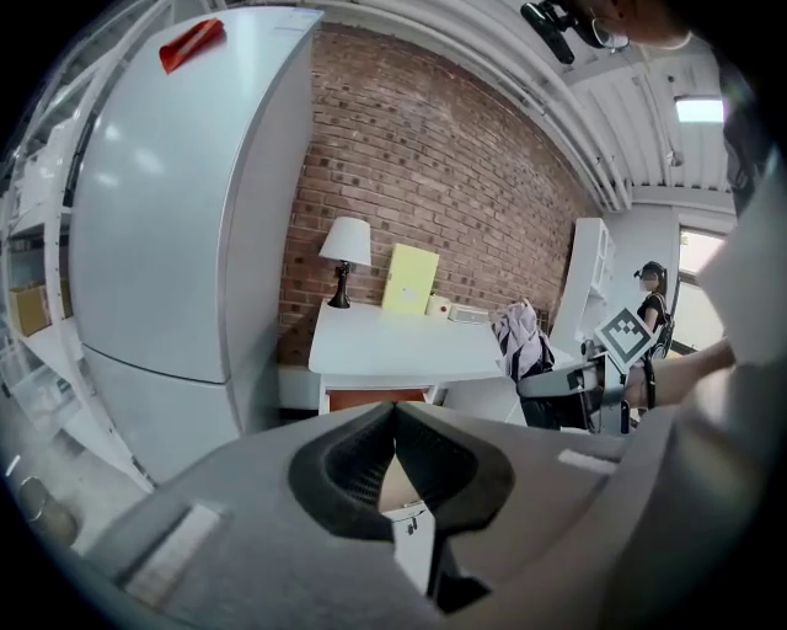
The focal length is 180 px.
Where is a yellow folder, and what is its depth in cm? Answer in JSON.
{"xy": [413, 267], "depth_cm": 86.4}
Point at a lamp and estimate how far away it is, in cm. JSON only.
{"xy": [348, 244], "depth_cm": 64.3}
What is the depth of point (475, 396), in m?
0.930
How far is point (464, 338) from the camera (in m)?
0.714
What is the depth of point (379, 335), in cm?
56.4
